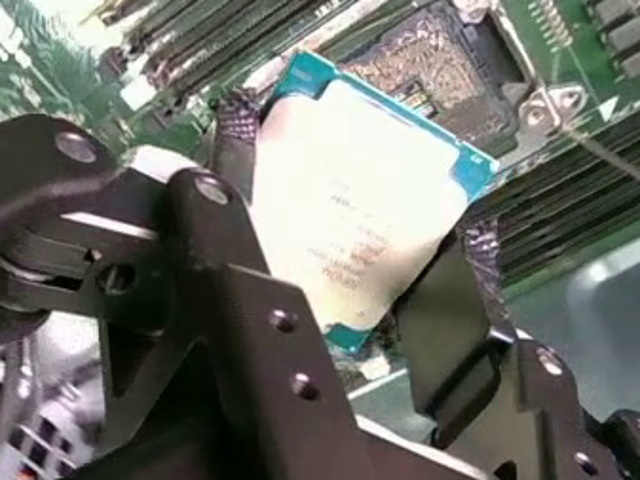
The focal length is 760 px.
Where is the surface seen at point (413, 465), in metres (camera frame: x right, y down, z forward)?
(0.011, 0.026, 0.087)

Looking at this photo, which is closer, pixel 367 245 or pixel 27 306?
pixel 27 306

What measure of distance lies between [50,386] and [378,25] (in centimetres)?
21.3

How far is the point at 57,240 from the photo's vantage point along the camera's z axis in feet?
0.318

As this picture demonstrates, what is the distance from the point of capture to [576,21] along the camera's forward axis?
234mm

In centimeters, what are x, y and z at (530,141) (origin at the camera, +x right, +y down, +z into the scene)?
(6.9, -3.3, 25.3)

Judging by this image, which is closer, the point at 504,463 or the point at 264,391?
the point at 264,391

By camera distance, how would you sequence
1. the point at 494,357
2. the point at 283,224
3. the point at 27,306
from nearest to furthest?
the point at 27,306, the point at 494,357, the point at 283,224

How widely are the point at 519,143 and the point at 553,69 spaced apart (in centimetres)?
2.6

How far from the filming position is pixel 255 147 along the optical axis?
0.132 meters

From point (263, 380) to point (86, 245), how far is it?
0.122ft

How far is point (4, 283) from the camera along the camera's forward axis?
0.096m

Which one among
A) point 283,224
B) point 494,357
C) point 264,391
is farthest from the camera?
point 283,224

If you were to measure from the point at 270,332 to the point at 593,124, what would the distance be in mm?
200

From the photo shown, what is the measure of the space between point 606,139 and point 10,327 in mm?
212

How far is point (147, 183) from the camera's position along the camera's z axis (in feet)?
0.375

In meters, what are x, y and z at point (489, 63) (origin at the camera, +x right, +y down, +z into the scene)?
(0.052, -0.055, 0.237)

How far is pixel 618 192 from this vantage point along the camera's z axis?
0.867ft

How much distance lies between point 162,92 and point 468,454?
157mm

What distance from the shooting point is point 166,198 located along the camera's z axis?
0.359 ft

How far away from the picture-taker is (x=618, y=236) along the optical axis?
27.5cm

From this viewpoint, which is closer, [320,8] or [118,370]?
[118,370]

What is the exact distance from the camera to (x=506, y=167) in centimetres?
25.9
